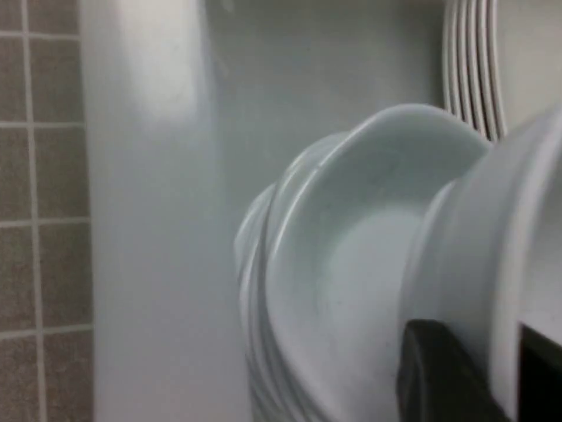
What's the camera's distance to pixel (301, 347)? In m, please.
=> Close to 0.161 meters.
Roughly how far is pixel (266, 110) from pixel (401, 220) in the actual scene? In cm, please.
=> Around 11.8 centimeters, point to point.
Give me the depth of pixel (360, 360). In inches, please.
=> It's about 6.8 inches away.
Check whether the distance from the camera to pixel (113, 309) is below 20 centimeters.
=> yes
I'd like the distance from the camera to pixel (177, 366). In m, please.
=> Depth: 0.108 meters.
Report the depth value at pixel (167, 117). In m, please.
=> Looks like 0.124 meters.
